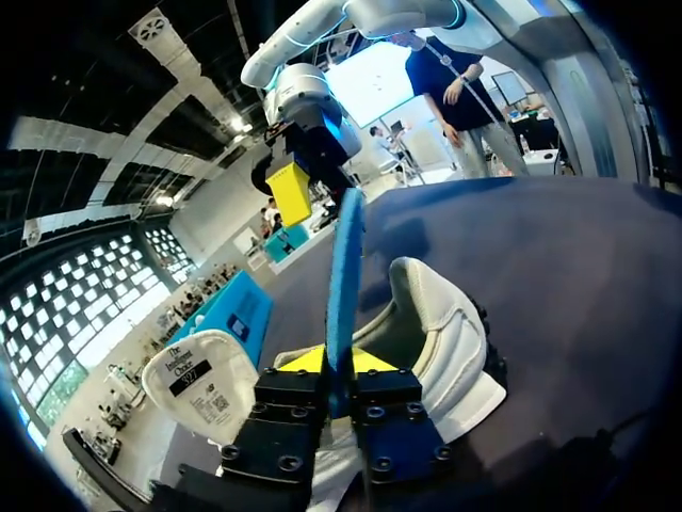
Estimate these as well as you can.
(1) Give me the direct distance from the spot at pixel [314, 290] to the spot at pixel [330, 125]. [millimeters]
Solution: 384 mm
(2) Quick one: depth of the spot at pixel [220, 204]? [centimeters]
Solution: Looks like 628.1 cm.
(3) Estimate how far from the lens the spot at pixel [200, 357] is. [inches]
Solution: I'd estimate 4.6 in.
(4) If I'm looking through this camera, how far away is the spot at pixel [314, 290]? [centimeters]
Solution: Roughly 53.8 cm.
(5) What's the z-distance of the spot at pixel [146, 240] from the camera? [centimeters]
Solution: Around 557.6 cm.
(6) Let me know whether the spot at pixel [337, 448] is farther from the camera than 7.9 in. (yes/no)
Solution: no
